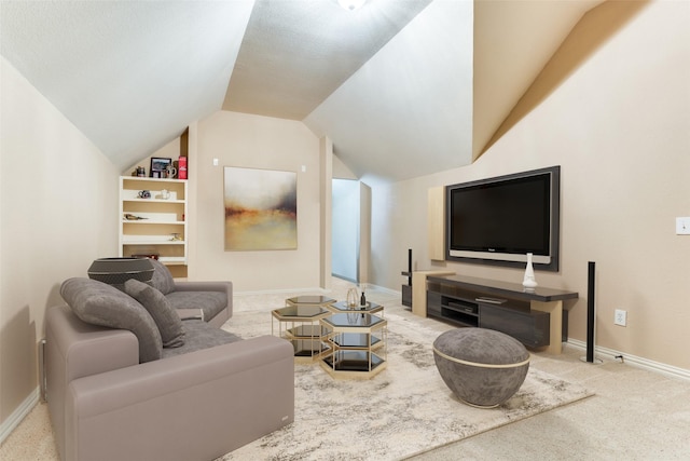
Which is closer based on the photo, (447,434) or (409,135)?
(447,434)

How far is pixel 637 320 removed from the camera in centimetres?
297

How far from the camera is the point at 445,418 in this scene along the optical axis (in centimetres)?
209

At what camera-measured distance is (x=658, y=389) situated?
2527 millimetres

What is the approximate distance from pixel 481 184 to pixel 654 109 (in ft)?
6.05

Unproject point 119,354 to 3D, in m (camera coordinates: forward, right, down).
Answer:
(1.58, -0.97, 0.53)

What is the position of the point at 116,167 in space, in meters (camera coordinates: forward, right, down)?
(4.82, -2.99, -0.82)

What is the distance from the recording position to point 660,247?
2820mm

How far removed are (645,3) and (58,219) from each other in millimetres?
4732

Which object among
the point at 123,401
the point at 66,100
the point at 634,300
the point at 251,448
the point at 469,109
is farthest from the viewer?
the point at 469,109

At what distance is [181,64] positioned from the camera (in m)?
3.21

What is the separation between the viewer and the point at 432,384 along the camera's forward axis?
8.38 feet

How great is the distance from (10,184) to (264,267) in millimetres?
4628

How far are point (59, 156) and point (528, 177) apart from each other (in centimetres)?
416

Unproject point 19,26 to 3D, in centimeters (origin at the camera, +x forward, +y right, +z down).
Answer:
(166, -147, -92)

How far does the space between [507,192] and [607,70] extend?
1.41 meters

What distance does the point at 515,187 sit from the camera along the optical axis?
400cm

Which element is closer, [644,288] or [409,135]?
[644,288]

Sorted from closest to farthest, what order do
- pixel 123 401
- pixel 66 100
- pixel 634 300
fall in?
pixel 123 401, pixel 66 100, pixel 634 300

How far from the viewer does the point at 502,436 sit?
75.8 inches

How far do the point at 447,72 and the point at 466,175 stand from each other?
1.47 m

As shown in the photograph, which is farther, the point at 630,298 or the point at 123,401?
the point at 630,298

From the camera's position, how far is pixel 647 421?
82.2 inches
